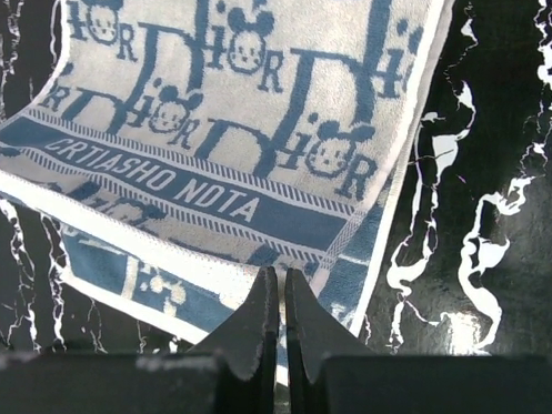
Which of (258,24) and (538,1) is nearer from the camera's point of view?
(538,1)

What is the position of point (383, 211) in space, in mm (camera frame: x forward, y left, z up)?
(248, -62, -3)

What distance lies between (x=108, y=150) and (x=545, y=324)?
27.2 centimetres

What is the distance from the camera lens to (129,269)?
337mm

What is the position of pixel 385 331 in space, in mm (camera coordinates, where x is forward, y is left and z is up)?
(262, -68, -76)

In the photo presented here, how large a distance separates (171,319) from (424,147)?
21.9 centimetres

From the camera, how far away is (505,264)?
23.1 cm

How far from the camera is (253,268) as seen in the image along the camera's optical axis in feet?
0.499

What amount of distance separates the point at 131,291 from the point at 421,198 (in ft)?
0.747

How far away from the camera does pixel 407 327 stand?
25.7 cm

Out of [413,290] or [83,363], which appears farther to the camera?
[413,290]

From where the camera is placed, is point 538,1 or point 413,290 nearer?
point 538,1

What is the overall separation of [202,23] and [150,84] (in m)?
0.056

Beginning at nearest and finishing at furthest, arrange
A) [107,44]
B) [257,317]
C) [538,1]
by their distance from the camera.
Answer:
[257,317] < [538,1] < [107,44]

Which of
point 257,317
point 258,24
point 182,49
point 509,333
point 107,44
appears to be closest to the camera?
point 257,317

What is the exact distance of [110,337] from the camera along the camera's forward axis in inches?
14.13

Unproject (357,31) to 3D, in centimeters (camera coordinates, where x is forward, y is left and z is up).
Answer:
(23.5, -4.4, 9.4)

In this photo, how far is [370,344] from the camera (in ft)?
0.878

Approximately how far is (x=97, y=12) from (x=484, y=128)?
0.858 ft

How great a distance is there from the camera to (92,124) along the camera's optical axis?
29.5cm

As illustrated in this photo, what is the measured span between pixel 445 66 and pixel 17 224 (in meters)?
0.369

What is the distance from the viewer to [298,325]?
94mm

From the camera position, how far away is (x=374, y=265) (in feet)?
0.849
